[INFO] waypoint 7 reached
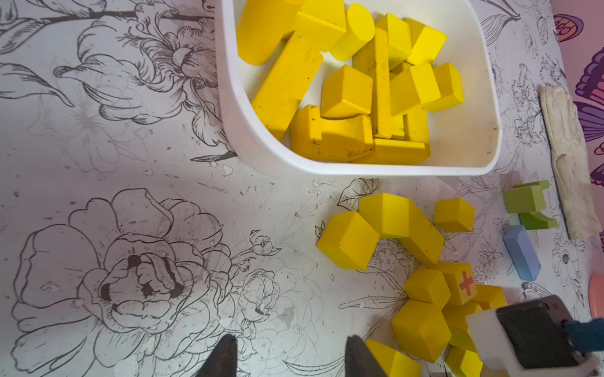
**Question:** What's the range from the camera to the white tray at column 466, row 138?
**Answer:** 257 millimeters

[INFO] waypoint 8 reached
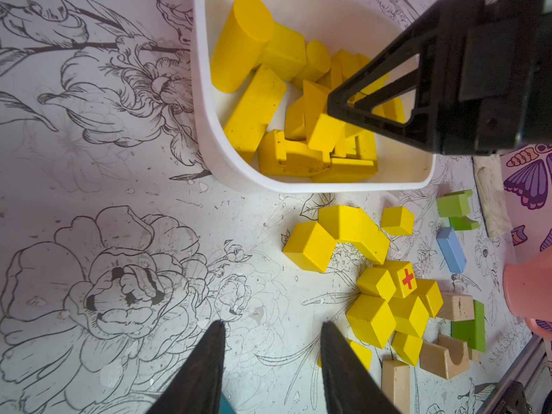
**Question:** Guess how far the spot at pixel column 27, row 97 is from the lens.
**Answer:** 132 millimeters

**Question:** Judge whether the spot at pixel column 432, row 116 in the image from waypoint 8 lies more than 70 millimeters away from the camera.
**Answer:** Yes

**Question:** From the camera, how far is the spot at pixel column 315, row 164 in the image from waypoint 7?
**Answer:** 137 millimeters

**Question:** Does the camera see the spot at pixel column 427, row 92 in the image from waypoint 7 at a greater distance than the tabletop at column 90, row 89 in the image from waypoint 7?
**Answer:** Yes

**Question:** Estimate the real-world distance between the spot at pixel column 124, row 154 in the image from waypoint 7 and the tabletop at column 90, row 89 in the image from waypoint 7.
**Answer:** 39 millimeters

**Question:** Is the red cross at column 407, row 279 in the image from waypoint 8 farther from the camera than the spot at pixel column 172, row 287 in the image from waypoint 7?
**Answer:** Yes

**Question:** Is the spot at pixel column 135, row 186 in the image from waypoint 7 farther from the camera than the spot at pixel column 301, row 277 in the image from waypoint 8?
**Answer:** No

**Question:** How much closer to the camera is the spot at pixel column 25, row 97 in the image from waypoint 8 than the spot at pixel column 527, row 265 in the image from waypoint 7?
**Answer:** 201 millimeters

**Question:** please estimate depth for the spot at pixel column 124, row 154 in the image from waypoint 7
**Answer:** 154 millimeters

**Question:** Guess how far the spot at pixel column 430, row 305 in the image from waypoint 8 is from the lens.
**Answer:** 266 millimeters

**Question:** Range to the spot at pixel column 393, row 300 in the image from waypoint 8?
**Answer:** 261 millimeters

